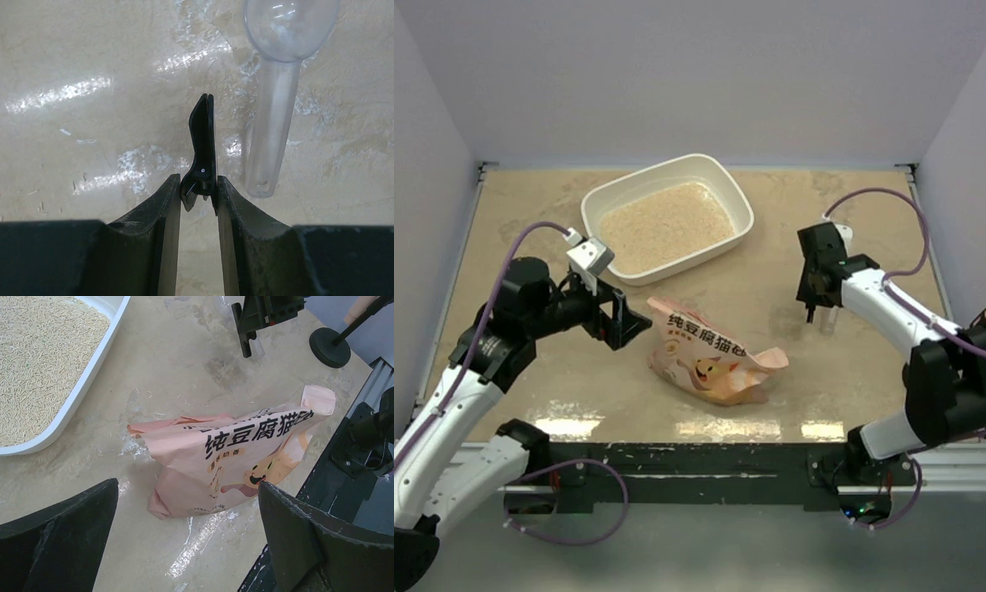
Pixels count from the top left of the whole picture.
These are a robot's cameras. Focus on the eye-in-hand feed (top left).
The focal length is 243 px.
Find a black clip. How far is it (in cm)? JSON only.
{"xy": [203, 148], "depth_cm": 13.3}
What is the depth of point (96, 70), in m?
0.195
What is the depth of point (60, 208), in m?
0.230
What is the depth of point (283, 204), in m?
0.234
